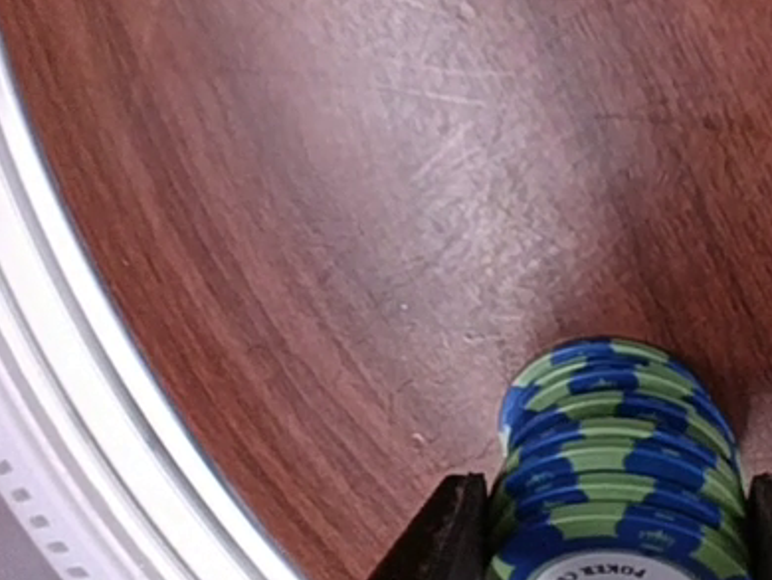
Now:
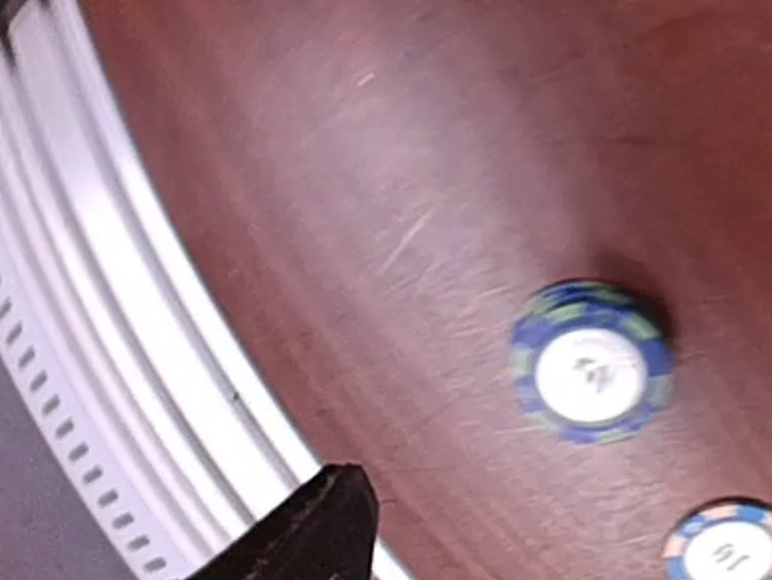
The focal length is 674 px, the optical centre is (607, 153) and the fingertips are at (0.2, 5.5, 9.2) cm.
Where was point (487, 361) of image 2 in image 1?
[467, 434]
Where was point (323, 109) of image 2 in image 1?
[237, 35]
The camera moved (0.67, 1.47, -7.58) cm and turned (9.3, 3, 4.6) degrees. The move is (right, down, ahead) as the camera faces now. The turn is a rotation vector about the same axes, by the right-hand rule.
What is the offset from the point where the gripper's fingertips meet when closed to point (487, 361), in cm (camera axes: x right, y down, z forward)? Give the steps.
In image 1: (467, 434)
Lens distortion: noticeable, but triangulation still works here
With the camera's turn undone = (467, 434) rotated by (-9.3, -3, -4.6) degrees = (446, 591)
Parallax in y = 591 - 361 = 230 px
Pixels from centre = 591 - 153 = 438 px
Depth = (focal length * move down - pixels from centre * move ahead) / parallax = (674 * 1.47 - 438 * (-7.58)) / 230 = (990.78 - (-3320.04)) / 230 = 4310.82 / 230 = 18.7 cm
Right of the camera ~ -3.5 cm
Down from the camera ~ 6.0 cm
Offset = (right, down, depth) - fingertips = (-3.5, 6.0, 18.7) - (0.2, 5.5, 9.2) = (-3.7, 0.5, 9.5) cm
Would closing now pinch that exact spot? no
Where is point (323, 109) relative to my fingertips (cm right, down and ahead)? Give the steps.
In image 1: (237, 35)
Lens distortion: too large to triangulate
Depth ~ 18.5 cm
Right of the camera ~ -8.3 cm
Down from the camera ~ -1.3 cm
Offset = (right, down, depth) - fingertips = (-8.3, -1.3, 18.5) - (0.2, 5.5, 9.2) = (-8.5, -6.8, 9.3) cm
Would closing now pinch that exact spot? no
